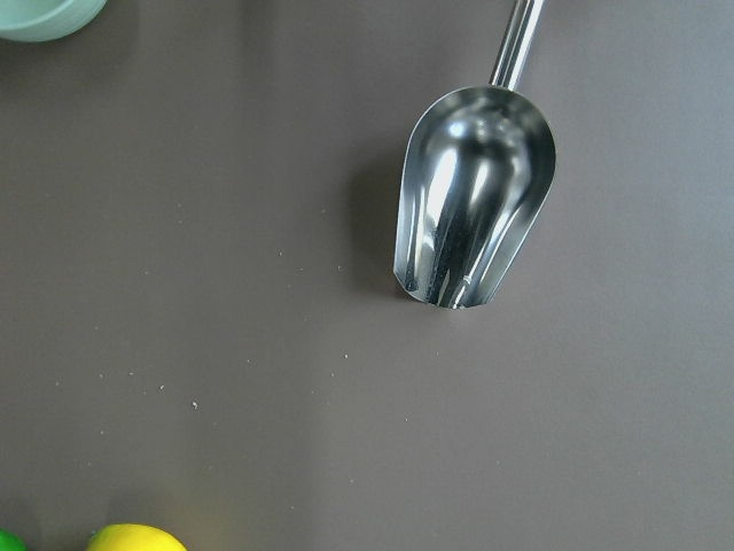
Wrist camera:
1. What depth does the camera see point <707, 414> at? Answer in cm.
36.8 centimeters.
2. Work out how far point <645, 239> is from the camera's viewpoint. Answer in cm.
37.7 centimeters.
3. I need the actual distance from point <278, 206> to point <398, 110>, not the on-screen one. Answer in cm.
11.2 centimeters.
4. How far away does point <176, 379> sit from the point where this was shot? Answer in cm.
38.0 centimeters.
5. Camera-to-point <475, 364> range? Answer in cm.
37.5 centimeters.
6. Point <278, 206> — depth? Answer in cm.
38.6 centimeters.
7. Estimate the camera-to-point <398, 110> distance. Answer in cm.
38.8 centimeters.
